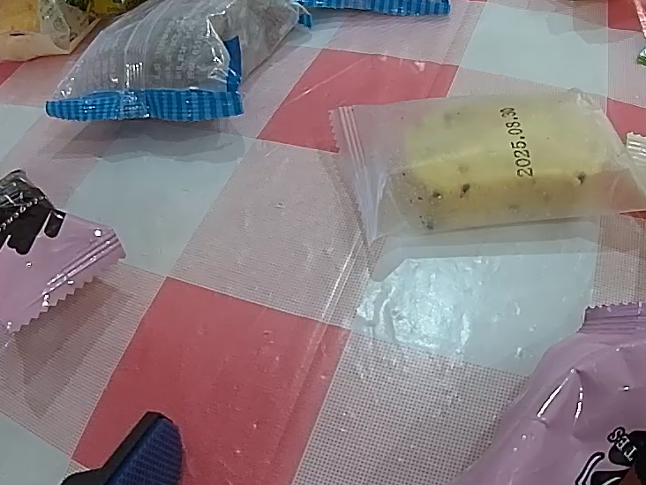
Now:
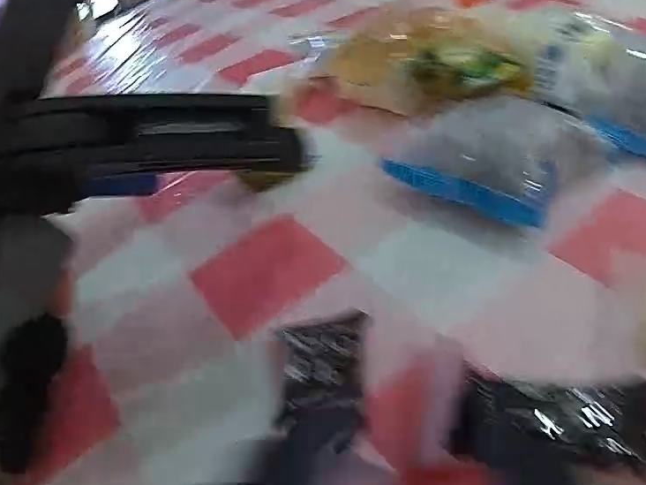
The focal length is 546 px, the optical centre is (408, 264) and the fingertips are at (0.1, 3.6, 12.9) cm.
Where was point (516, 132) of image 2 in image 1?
[185, 18]
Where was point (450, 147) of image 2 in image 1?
[115, 61]
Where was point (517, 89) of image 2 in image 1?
out of view
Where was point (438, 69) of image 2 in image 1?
out of view
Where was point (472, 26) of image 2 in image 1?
out of view
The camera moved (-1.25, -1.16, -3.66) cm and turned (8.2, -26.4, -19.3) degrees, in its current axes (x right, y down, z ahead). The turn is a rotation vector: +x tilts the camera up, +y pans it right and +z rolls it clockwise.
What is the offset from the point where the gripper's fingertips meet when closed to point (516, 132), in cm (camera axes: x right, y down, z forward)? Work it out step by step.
Match in image 1: (185, 18)
Lens distortion: too large to triangulate
Depth: about 21.9 cm
Right of the camera: about 4.5 cm
Down from the camera: about -5.5 cm
From the fingertips = (right, down, depth) - fingertips = (4.5, -5.5, 21.9) - (0.1, 3.6, 12.9) = (4.4, -9.1, 9.0) cm
Would closing now pinch that exact spot? no
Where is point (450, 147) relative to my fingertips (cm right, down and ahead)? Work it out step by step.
Match in image 1: (115, 61)
Lens distortion: too large to triangulate
Depth: about 22.9 cm
Right of the camera = (x - centre x) * depth / focal length = (450 - 408) * 22.9 / 546 = 1.8 cm
Down from the camera = (y - centre y) * depth / focal length = (147 - 264) * 22.9 / 546 = -4.9 cm
From the fingertips = (right, down, depth) - fingertips = (1.8, -4.9, 22.9) - (0.1, 3.6, 12.9) = (1.7, -8.5, 10.0) cm
Would closing now pinch that exact spot? no
